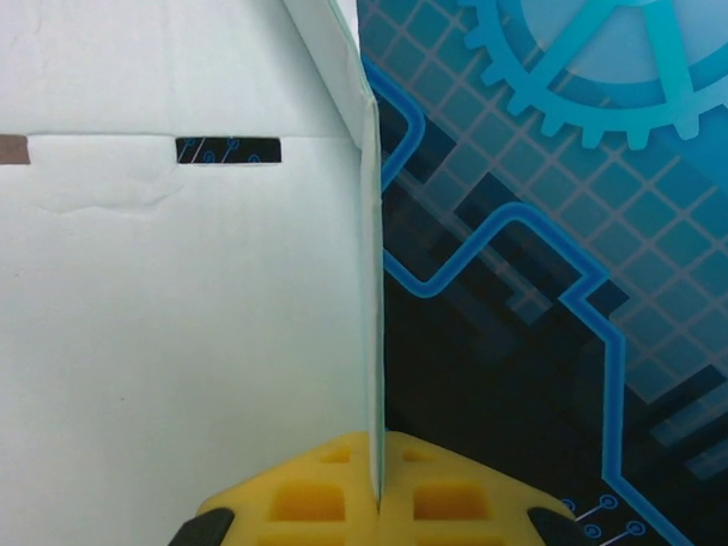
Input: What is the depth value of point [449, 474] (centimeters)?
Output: 7.2 centimeters
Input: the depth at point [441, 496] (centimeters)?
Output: 7.1 centimeters
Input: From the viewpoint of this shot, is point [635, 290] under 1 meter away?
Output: yes
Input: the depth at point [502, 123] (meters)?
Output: 0.432 meters
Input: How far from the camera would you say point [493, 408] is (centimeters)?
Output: 50.4 centimeters
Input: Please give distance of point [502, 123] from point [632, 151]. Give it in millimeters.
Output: 113 millimeters
